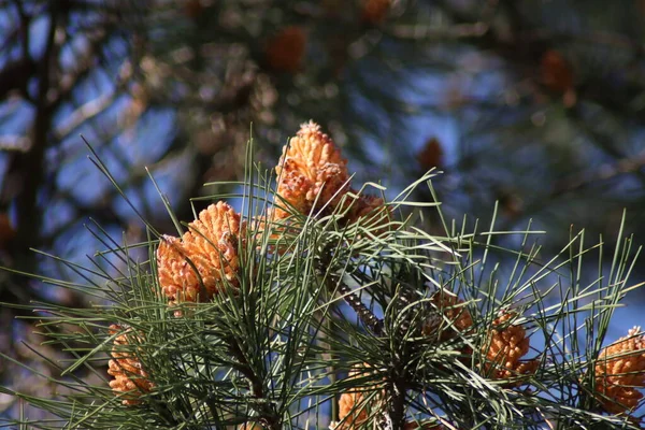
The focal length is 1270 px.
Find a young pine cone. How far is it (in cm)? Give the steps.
Position in the image: (321, 181)
Edge pixels: (283, 148), (382, 229)
Size in the image = √((382 - 283)² + (229 - 148)²) = 128 px
Real size ≈ 6.5 cm
Distance from the camera = focal length · real size / size in the image = 1270 · 6.5 / 128 = 64.5 cm
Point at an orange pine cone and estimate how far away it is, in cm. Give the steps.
Position in the image: (201, 256)
Edge pixels: (170, 302), (234, 211)
Size in the image = √((234 - 170)² + (302 - 211)²) = 111 px
Real size ≈ 5.3 cm
Distance from the camera = focal length · real size / size in the image = 1270 · 5.3 / 111 = 60.6 cm
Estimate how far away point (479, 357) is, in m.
0.594
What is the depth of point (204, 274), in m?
0.599
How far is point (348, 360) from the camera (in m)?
0.627
